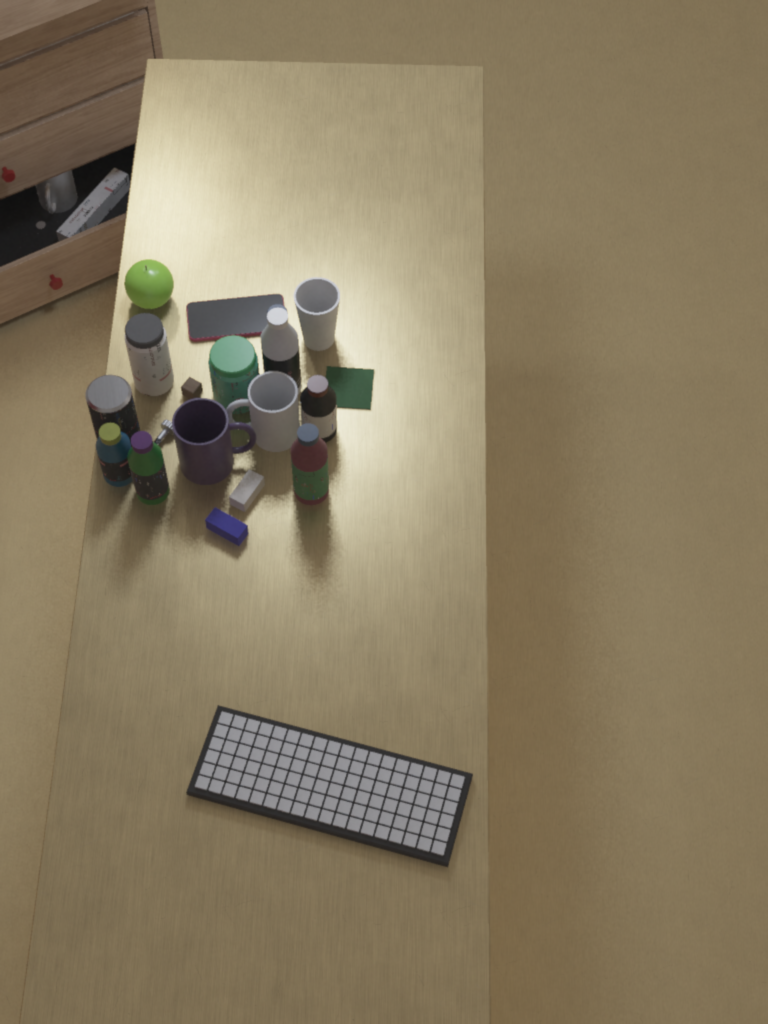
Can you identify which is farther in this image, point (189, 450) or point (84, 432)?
point (84, 432)

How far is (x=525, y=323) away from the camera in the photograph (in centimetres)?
337.5

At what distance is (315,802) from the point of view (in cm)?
217.1

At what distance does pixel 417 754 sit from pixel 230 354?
2.127 feet

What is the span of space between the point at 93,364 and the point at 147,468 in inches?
41.09

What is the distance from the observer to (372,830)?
2152 mm

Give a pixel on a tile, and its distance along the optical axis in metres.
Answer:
(351,386), 2.519 metres

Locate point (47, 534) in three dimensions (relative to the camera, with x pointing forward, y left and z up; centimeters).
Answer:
(312.1, 63.5, -4.2)

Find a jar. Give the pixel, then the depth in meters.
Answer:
(149, 354), 2.412 meters

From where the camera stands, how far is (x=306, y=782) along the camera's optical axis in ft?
7.169

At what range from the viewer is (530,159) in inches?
141.58

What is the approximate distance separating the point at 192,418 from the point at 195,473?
8.1 cm

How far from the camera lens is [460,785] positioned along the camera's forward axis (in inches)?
85.99

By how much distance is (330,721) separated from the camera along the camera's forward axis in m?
2.247

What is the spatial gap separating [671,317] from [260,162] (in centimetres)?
103.4

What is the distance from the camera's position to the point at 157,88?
282.9cm

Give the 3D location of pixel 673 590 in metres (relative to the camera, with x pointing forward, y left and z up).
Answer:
(3.069, -0.538, -0.146)

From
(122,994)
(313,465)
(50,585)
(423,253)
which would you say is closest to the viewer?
(122,994)

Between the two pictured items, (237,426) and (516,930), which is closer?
(237,426)
